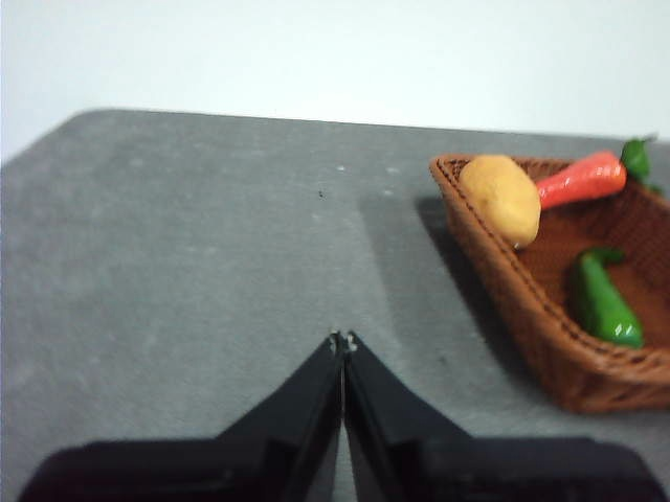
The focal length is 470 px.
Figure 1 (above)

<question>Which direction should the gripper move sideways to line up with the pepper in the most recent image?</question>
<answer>right</answer>
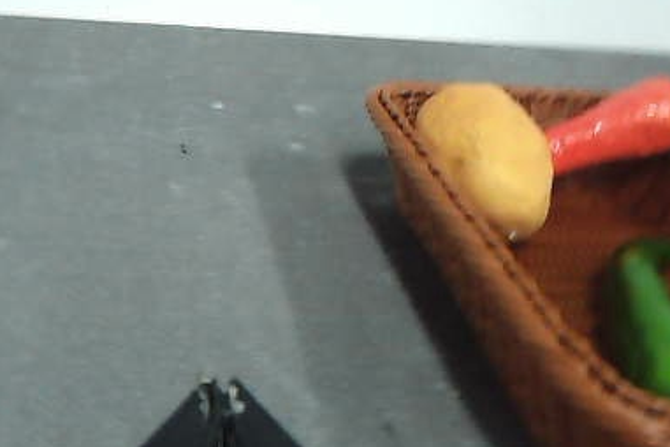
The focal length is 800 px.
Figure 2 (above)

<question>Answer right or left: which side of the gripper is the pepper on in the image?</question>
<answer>right</answer>
